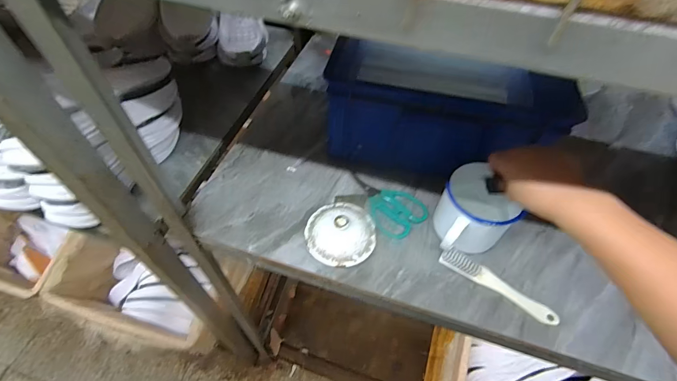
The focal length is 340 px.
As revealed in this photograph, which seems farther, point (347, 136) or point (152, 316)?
point (152, 316)

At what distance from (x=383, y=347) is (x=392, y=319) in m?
0.111

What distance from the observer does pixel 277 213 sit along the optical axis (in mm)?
534

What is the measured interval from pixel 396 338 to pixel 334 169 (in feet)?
3.329

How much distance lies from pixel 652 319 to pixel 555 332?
0.614ft

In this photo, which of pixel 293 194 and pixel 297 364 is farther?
pixel 297 364

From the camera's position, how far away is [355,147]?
1.882 ft

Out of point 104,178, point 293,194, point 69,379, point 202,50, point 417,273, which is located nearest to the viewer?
point 104,178

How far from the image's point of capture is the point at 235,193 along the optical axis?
0.559 metres

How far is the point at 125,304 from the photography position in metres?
1.001

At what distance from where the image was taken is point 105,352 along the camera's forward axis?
1.303m

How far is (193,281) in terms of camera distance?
0.710 meters

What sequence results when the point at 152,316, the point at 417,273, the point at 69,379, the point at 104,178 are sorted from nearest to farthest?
1. the point at 104,178
2. the point at 417,273
3. the point at 152,316
4. the point at 69,379

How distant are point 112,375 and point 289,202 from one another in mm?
1232

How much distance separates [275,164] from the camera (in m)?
0.599

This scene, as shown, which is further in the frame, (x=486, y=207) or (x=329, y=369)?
(x=329, y=369)

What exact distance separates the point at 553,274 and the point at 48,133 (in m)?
0.643

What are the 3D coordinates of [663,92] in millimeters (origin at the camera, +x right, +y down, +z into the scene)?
(153, -46, 160)

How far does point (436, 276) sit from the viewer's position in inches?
18.85

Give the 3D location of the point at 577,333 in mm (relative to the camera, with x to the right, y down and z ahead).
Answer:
(310, 186, 442)

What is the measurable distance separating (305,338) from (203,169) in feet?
3.147

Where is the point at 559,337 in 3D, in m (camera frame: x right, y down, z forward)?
(0.283, 0.189, 0.437)

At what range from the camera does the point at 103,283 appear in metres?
1.133
